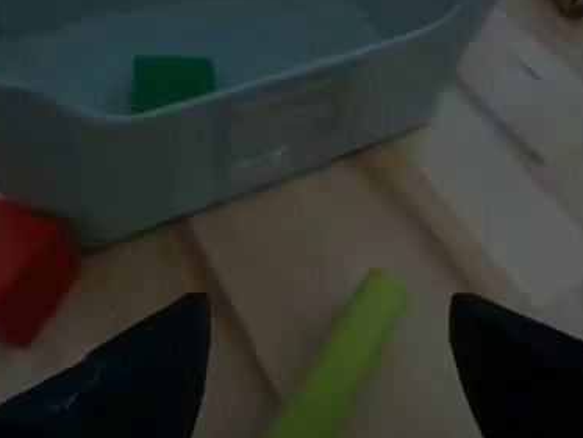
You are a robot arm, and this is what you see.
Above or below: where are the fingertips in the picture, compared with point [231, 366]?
above
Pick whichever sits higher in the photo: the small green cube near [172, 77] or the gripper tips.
the small green cube near [172, 77]
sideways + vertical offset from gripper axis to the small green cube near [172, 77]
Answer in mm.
55 left / 41 up
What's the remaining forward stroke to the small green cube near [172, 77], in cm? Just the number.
10.9
